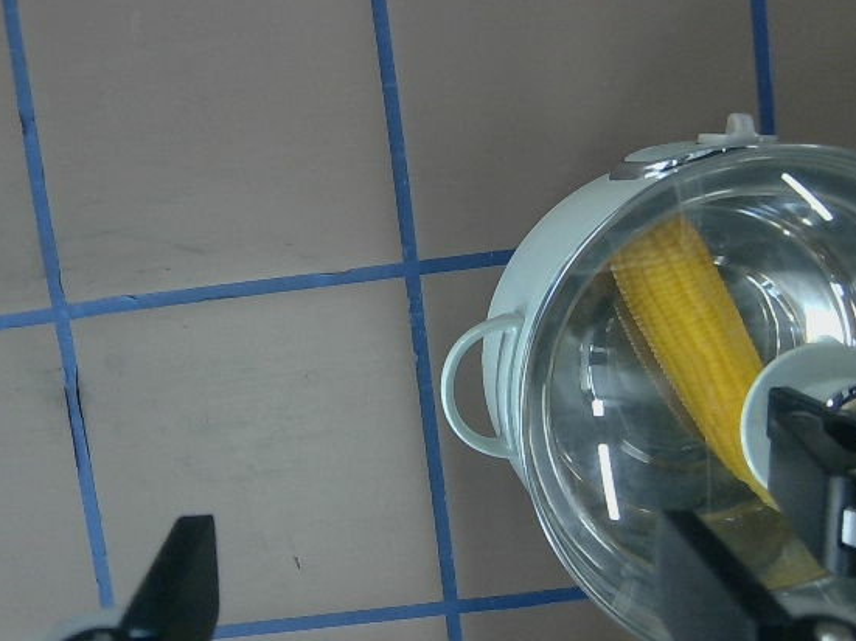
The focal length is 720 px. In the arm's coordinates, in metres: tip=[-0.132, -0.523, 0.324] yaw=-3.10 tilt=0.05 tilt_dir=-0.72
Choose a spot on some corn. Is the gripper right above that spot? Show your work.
Corn: at (685, 314)
Where the gripper would land: (409, 321)
Offset right in the picture ≈ 0.146 m
Offset up in the picture ≈ 0.016 m
Picture right, in the arm's axes = (cos(yaw), sin(yaw)) = (cos(-3.10), sin(-3.10)) = (-0.999, -0.042)
Picture up, in the arm's axes = (-sin(yaw), cos(yaw)) = (0.042, -0.999)
Move = offset right × picture right + offset up × picture up = 0.146 × (-0.999, -0.042) + 0.016 × (0.042, -0.999) = (-0.145, -0.022) m
New position = tip + move = (-0.132, -0.523) + (-0.145, -0.022) = (-0.277, -0.545) m
Distance to move = √((-0.145)² + (-0.022)²) = 0.147 m
Lined up (within 0.02 m)? 0.147 ≥ 0.02, so no
